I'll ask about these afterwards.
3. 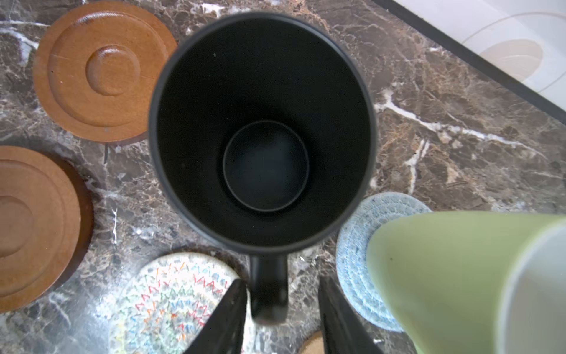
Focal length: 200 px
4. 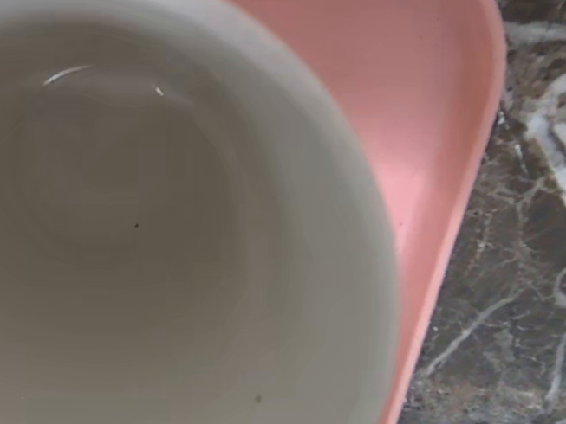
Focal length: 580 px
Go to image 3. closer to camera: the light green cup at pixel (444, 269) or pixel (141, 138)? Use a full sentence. Depth-wise, of the light green cup at pixel (444, 269) and pixel (141, 138), the nearer is the light green cup at pixel (444, 269).
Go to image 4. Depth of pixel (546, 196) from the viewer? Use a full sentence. Pixel (546, 196) appears at a camera distance of 199 millimetres.
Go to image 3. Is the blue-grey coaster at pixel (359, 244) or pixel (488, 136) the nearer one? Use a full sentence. The blue-grey coaster at pixel (359, 244) and pixel (488, 136) differ in depth, and the closer of them is the blue-grey coaster at pixel (359, 244).
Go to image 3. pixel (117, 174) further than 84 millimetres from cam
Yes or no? Yes.
